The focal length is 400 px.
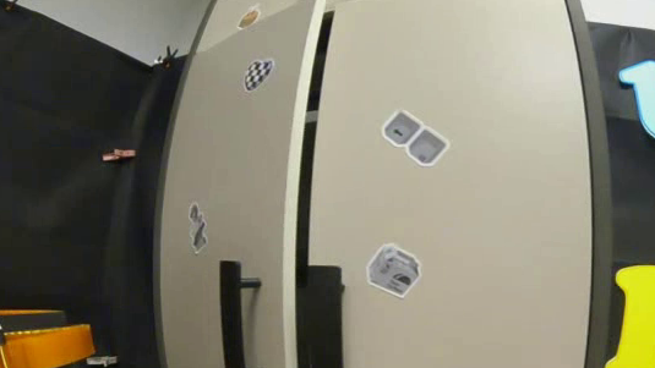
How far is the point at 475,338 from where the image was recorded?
0.28 metres

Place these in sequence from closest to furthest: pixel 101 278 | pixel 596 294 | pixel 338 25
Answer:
pixel 596 294 → pixel 338 25 → pixel 101 278

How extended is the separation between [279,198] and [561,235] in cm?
23.1

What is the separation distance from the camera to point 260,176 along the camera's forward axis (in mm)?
331

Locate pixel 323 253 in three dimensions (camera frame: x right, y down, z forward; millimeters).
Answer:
(-4, 71, 349)

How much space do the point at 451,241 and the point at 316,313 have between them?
132mm

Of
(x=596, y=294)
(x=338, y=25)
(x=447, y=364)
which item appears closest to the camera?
(x=596, y=294)

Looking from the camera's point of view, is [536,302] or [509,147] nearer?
[536,302]

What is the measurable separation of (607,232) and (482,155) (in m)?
0.13

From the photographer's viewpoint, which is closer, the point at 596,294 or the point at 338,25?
the point at 596,294

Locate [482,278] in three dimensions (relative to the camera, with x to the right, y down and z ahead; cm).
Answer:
(12.6, 8.6, 28.9)

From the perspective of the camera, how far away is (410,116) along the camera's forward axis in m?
0.35

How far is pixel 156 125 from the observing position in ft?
4.08

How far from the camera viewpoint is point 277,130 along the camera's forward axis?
32.9cm

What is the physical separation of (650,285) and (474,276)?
2.400 ft

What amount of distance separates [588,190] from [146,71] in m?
1.54

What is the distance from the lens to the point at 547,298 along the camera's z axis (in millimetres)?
263

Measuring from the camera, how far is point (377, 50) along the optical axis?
38.0cm

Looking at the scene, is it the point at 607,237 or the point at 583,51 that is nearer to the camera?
the point at 607,237

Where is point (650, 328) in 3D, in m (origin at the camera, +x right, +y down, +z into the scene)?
(0.742, 0.363, 0.611)

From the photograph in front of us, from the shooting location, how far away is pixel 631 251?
68.6 centimetres

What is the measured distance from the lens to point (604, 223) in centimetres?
25.9

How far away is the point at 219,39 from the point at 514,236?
542mm
